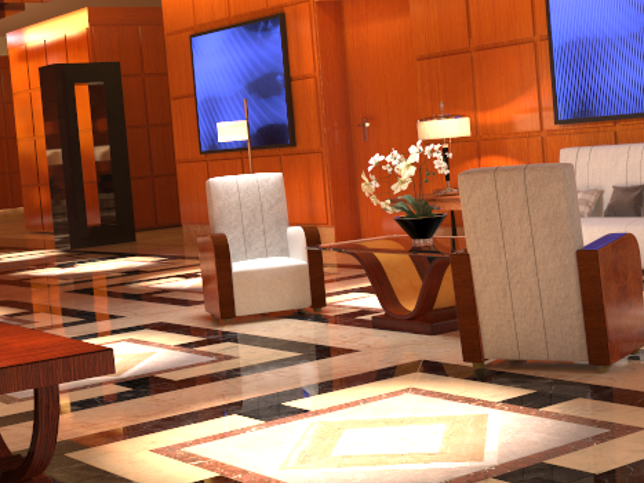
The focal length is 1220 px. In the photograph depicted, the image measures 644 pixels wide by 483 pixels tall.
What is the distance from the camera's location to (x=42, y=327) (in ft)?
28.6

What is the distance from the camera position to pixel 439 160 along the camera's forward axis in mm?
7647

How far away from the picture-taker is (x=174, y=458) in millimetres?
4646

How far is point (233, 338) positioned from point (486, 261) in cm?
226

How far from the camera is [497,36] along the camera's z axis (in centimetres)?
1062

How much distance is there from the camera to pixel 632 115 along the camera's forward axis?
31.0ft

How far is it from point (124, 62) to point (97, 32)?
64 centimetres

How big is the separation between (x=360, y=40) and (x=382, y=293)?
5.88m

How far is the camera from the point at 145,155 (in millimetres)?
19206

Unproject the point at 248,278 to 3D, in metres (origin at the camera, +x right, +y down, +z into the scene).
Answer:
(-0.48, 0.24, 8.09)

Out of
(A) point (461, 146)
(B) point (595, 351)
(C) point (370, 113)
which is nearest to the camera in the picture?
(B) point (595, 351)

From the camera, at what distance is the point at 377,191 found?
12835 millimetres

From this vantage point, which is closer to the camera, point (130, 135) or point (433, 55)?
point (433, 55)

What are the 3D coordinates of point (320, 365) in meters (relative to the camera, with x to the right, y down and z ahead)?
(-0.01, 0.64, 6.34)

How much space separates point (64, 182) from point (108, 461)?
1205 cm

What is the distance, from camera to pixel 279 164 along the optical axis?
13606 mm

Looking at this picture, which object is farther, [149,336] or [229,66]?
[229,66]

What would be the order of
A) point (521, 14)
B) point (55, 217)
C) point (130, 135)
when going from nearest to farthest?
point (521, 14), point (55, 217), point (130, 135)

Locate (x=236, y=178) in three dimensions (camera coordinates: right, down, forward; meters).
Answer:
(-0.60, -0.44, 8.54)

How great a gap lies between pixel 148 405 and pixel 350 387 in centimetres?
94

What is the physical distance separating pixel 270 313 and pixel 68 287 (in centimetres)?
358

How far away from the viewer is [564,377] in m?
5.52

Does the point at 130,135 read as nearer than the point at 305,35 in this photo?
No
